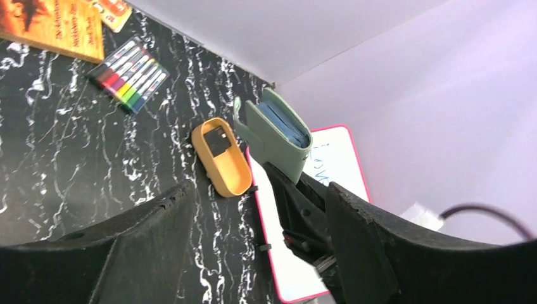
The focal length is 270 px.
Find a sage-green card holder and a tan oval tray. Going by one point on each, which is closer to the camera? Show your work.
Sage-green card holder: pixel (277, 134), depth: about 25.0 cm
Tan oval tray: pixel (237, 183), depth: about 69.5 cm
Compare the depths: 25.0 < 69.5
Closer to the camera: sage-green card holder
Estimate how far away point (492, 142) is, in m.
0.626
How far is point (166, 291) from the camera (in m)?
0.108
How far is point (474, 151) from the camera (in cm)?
64.4
